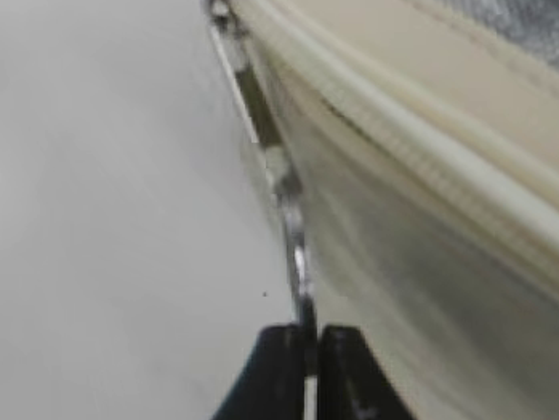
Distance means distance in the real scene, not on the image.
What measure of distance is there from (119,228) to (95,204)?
1.4 cm

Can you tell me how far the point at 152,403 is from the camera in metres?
0.237

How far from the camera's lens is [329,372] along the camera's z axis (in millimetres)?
102

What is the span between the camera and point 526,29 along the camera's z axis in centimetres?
11.9

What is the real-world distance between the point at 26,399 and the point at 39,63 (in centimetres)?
13.1

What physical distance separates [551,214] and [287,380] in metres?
0.040

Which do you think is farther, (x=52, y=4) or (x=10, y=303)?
(x=52, y=4)

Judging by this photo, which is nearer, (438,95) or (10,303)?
(438,95)

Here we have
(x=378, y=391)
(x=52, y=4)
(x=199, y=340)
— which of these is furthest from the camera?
(x=52, y=4)

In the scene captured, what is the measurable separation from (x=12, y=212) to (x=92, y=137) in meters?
0.038

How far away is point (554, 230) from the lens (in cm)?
10.1

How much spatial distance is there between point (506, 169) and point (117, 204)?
0.188 m

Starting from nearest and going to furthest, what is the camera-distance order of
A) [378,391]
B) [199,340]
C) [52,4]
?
1. [378,391]
2. [199,340]
3. [52,4]

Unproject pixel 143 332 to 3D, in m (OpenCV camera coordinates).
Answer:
(-0.042, 0.038, 0.248)

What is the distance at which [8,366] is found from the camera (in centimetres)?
24.7

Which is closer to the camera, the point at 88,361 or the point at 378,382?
the point at 378,382

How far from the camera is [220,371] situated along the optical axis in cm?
24.0

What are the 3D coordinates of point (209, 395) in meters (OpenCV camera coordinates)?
(-0.021, 0.054, 0.237)

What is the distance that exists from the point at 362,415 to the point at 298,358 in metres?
0.017

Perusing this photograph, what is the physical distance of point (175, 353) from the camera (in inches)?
9.59

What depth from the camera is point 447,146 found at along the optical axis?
0.107m

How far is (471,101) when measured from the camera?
10.8cm

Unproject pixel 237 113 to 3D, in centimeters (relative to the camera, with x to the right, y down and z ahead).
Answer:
(-1.5, -3.5, 28.1)
